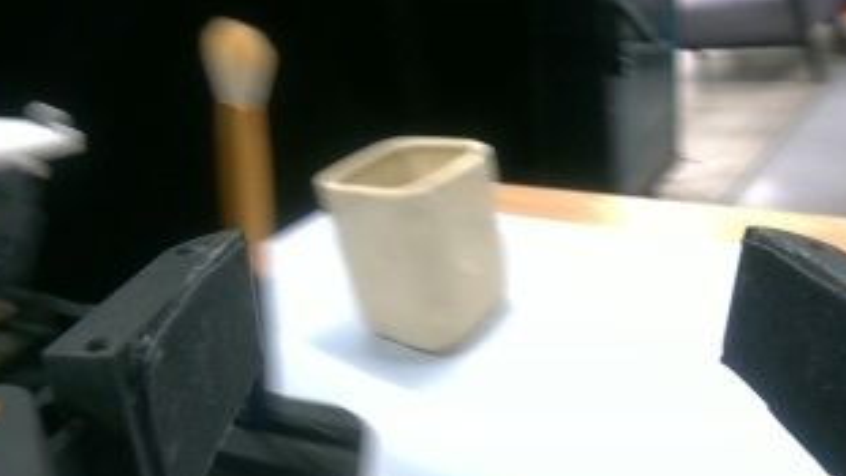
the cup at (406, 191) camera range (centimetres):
30.1
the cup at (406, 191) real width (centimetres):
9.1
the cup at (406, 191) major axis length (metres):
0.134
